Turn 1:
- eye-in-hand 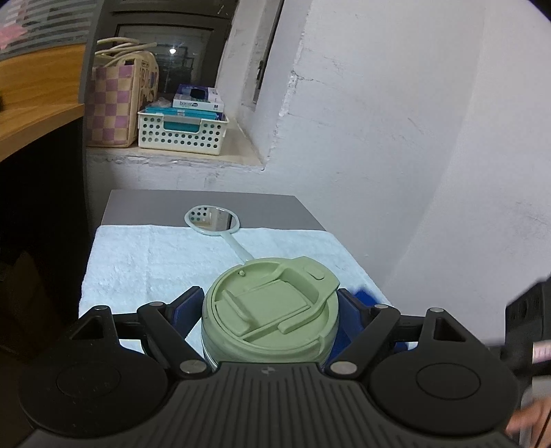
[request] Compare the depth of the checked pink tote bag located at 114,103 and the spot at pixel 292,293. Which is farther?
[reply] checked pink tote bag located at 114,103
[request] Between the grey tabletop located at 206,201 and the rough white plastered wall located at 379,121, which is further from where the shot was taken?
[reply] rough white plastered wall
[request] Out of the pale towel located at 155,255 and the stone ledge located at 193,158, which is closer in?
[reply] pale towel
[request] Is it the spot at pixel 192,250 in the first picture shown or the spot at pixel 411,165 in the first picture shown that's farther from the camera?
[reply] spot at pixel 411,165 in the first picture shown
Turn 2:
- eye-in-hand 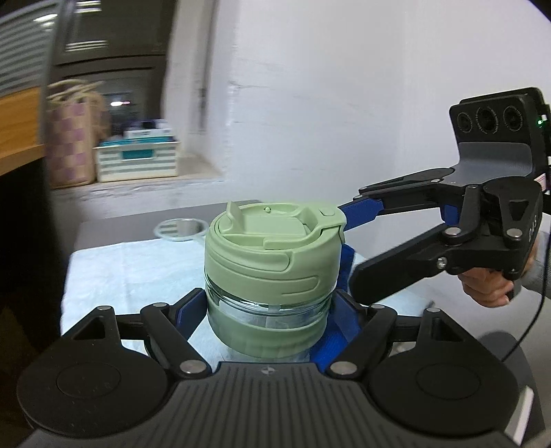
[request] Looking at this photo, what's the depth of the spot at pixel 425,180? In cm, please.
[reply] 16.5
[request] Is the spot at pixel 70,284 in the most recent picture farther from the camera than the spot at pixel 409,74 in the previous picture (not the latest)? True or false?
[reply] false
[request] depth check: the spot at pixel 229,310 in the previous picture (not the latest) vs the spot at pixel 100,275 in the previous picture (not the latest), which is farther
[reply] spot at pixel 100,275 in the previous picture (not the latest)
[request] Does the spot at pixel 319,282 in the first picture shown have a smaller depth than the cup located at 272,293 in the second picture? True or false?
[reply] false
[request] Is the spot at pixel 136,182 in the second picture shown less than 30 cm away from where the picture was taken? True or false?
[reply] false
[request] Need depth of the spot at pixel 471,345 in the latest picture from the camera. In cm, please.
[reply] 5.7
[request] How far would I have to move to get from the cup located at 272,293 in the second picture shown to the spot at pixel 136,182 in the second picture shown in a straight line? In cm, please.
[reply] 52.6
